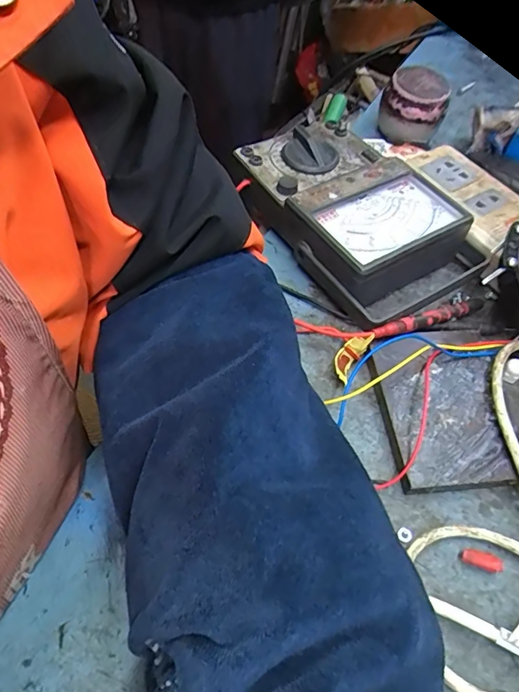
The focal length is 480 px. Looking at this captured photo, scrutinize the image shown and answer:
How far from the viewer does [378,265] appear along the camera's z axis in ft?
1.041

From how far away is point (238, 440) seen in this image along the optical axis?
18.3cm

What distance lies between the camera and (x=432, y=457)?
0.915 feet

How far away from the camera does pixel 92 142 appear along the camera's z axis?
184mm

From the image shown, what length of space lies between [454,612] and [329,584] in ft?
0.380

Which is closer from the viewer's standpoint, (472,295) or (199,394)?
(199,394)

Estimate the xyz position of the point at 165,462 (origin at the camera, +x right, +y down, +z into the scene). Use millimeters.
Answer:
(-36, 44, 182)

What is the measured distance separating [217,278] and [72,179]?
0.263ft

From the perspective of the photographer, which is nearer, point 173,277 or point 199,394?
point 199,394

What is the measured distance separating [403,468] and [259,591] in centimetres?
15.0

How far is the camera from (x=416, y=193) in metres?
0.362

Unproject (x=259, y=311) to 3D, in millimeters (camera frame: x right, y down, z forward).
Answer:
(0, -17, 238)

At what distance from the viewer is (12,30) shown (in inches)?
5.04

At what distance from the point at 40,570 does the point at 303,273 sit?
10.08 inches

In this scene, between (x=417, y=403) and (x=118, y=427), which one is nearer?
(x=118, y=427)

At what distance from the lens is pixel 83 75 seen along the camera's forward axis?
0.171m

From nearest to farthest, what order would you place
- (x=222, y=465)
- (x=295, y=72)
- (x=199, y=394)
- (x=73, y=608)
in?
(x=222, y=465)
(x=199, y=394)
(x=73, y=608)
(x=295, y=72)

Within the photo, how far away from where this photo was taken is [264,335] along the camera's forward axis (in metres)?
0.223

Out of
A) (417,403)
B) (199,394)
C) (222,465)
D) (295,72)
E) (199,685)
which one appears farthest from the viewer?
(295,72)

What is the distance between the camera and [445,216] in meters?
0.352

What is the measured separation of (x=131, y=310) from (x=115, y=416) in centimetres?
5.3

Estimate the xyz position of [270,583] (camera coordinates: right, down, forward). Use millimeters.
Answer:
(4, 75, 152)
